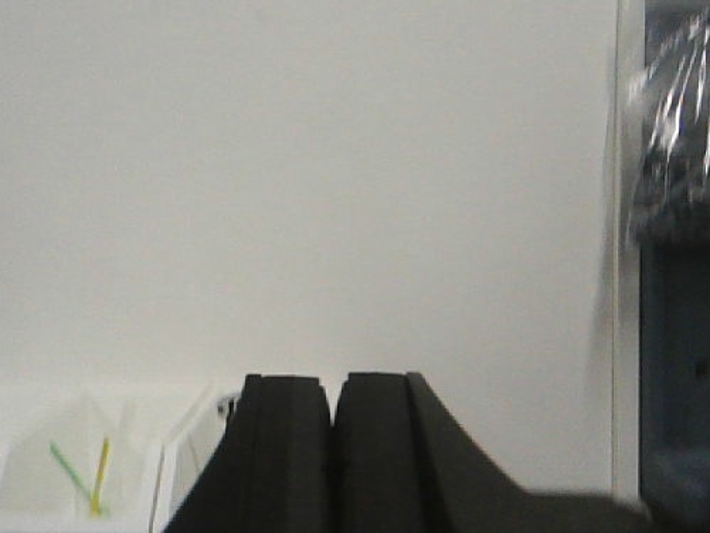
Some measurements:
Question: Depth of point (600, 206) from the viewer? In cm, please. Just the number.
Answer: 80.4

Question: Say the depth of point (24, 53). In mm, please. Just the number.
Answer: 792

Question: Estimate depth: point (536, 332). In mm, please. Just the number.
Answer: 820

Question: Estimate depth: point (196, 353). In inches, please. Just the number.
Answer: 32.7

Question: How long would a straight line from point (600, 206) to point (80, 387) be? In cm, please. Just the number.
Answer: 64.5

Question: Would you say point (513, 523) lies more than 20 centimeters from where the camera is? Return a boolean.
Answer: False

